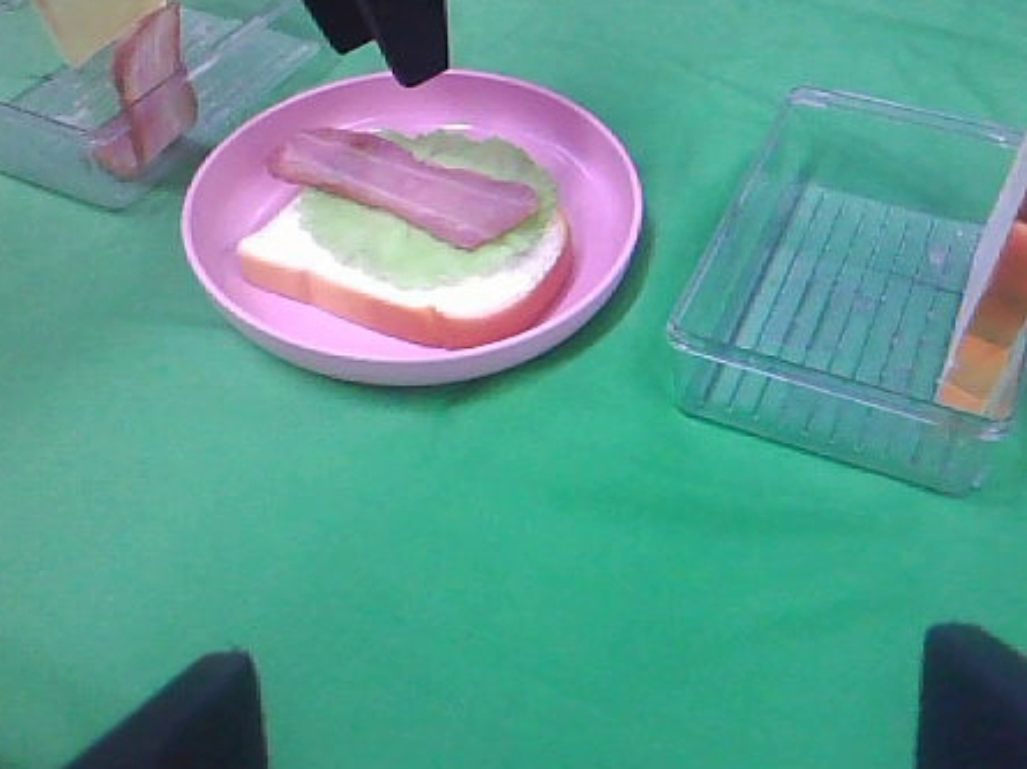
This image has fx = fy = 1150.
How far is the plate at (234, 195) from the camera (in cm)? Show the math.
Real span ≈ 20.1 cm
Opposite edges: (185, 242), (639, 215)
Span in pixels = √((639 − 185)² + (242 − 215)²) = 455 px
Depth = focal length × real span ÷ span in pixels = 1150 × 20.1 ÷ 455 = 50.8 cm
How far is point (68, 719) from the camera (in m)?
0.388
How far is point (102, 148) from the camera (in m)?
0.548
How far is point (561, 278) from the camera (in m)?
0.511
